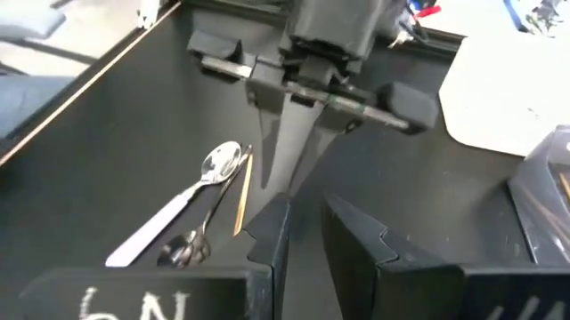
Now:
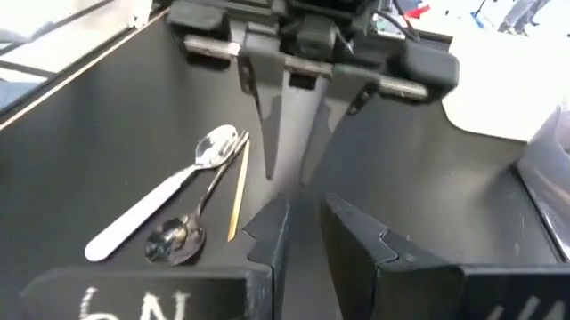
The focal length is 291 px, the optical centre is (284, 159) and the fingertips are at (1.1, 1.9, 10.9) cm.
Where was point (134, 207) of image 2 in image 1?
[143, 227]
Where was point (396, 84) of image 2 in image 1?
[382, 116]
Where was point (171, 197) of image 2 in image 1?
[179, 214]
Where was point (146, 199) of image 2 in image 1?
[154, 218]
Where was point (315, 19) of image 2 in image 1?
[316, 60]
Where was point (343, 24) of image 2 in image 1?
[340, 65]
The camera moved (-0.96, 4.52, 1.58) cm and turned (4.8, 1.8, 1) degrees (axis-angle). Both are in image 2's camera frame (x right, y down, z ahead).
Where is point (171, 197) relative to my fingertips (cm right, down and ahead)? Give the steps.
Same point in image 1: (179, 214)
Lens distortion: small
With the camera's turn undone = (179, 214) rotated by (-4.8, -1.8, -1) degrees = (168, 243)
Disparity in y = 243 - 197 = 46 px
Pixels from centre = 243 - 159 = 84 px
Depth = (focal length * move down - pixels from centre * move ahead) / disparity = (291 * 4.52 - 84 * 1.58) / 46 = (1315.32 - 132.72) / 46 = 1182.6 / 46 = 25.7 cm
Right of the camera = (x - centre x) * depth / focal length = (171 - 284) * 25.7 / 291 = -10.0 cm
Down from the camera = (y - centre y) * depth / focal length = (197 - 159) * 25.7 / 291 = 3.4 cm
Offset = (right, down, depth) - fingertips = (-10.0, 3.4, 25.7) - (1.1, 1.9, 10.9) = (-11.1, 1.5, 14.8) cm
Would the fingertips close on that exact spot? no
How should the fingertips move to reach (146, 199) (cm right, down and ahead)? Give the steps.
Same point in image 1: (154, 218)
Lens distortion: small
With the camera's turn undone = (154, 218) rotated by (-4.8, -1.8, -1) degrees = (141, 247)
Disparity in y = 247 - 199 = 48 px
Pixels from centre = 247 - 159 = 88 px
Depth = (focal length * move down - pixels from centre * move ahead) / disparity = (291 * 4.52 - 88 * 1.58) / 48 = (1315.32 - 139.04) / 48 = 1176.28 / 48 = 24.5 cm
Right of the camera ~ -11.8 cm
Down from the camera ~ 3.5 cm
Offset = (right, down, depth) - fingertips = (-11.8, 3.5, 24.5) - (1.1, 1.9, 10.9) = (-12.9, 1.6, 13.6) cm
Would the fingertips close on that exact spot? no
